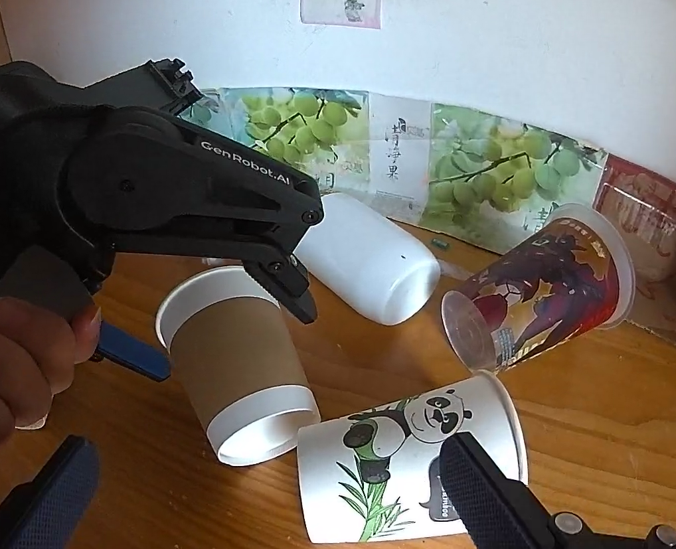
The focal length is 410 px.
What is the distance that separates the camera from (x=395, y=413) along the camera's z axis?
0.152m

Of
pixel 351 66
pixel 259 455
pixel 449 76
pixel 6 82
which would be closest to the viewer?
pixel 6 82

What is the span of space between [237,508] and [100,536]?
0.245 ft

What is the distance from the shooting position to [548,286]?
0.678 feet

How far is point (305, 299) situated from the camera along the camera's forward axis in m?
0.183

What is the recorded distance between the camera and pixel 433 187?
1.226ft

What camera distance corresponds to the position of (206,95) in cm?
38.8

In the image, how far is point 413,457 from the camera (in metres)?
0.136

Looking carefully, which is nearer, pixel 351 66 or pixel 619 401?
pixel 619 401

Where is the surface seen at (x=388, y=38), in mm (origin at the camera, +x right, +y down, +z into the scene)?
(49, -198, 303)

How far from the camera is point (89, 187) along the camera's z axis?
0.307 feet

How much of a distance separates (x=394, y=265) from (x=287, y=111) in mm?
225

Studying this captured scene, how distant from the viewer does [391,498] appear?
0.428ft

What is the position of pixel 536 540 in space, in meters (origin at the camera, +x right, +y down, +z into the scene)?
(0.042, 0.051, 0.062)

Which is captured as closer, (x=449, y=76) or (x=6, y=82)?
(x=6, y=82)

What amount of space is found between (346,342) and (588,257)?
0.528 feet

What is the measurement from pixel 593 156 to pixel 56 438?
444mm
